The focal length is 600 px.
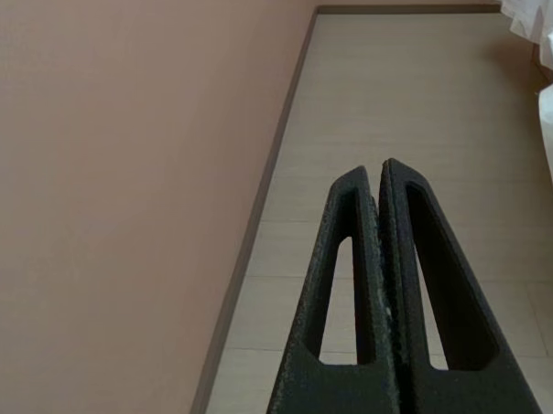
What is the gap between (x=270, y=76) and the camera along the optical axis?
1.578 m

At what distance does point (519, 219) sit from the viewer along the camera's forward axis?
1.308 meters

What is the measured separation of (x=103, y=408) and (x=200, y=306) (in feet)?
1.128

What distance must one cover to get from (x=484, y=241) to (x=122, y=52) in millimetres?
884

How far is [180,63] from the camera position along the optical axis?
2.766 ft

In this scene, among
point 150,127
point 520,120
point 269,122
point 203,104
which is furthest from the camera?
point 520,120

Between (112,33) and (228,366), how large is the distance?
0.600 meters

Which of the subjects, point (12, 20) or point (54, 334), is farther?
point (54, 334)

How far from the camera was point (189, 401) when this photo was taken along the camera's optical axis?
0.867m

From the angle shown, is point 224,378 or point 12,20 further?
point 224,378

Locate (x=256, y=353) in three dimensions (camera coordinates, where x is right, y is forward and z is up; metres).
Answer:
(-0.031, 1.026, -0.251)

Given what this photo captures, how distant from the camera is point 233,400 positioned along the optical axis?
0.944m

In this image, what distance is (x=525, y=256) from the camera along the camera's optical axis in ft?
3.893

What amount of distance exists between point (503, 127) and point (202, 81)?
1.109m

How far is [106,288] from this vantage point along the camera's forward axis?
0.607 meters

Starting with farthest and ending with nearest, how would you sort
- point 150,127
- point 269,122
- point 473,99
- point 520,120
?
point 473,99 → point 520,120 → point 269,122 → point 150,127

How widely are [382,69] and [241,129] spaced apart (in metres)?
1.185

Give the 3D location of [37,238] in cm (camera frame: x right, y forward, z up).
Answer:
(-18.6, 48.2, -2.5)

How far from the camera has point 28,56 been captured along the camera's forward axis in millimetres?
468

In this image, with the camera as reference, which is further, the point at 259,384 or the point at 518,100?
the point at 518,100

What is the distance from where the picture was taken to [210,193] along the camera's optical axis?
1.001 metres

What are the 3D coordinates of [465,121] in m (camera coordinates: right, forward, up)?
(0.581, 1.787, 0.264)

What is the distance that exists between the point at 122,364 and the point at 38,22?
1.163 feet
